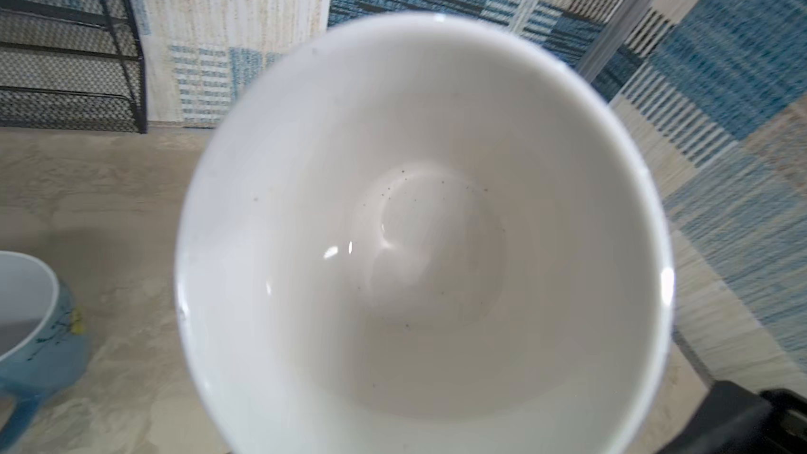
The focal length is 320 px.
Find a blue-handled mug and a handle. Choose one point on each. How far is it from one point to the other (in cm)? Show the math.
Blue-handled mug: at (33, 364), depth ≈ 21.5 cm
Handle: at (23, 418), depth ≈ 23.1 cm
Difference in the image plane ≈ 4.9 cm
Depth difference = 23.1 - 21.5 = 1.6 cm
Total distance = √(difference in the image plane² + depth difference²) = √(4.9² + 1.6²) = 5.2 cm
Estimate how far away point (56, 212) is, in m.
0.347
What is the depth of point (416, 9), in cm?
48.9
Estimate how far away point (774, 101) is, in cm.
47.8
